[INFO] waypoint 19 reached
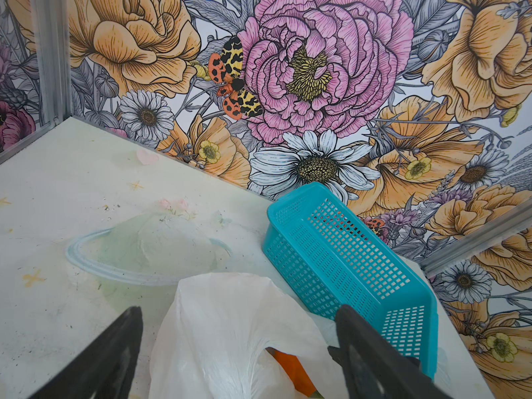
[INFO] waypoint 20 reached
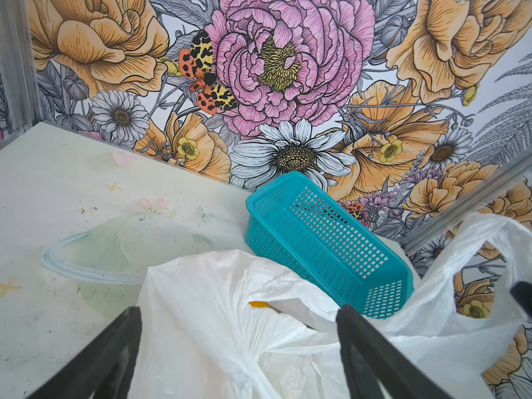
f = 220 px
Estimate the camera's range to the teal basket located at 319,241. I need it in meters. 0.63 metres
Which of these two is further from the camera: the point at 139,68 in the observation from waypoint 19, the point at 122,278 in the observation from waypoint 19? the point at 139,68 in the observation from waypoint 19
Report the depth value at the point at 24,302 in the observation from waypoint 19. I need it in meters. 0.25 metres
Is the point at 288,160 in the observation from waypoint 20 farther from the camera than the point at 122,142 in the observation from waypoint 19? yes
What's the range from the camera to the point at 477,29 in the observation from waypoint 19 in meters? 0.44 metres
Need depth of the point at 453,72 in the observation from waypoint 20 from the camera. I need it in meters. 0.53 metres
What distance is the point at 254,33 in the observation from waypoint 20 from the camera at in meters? 0.43 metres
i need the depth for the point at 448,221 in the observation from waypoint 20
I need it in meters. 0.81 metres
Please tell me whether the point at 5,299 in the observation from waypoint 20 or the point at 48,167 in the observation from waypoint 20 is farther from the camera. the point at 48,167 in the observation from waypoint 20
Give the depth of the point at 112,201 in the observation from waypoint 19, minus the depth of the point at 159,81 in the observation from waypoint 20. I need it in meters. -0.06 metres
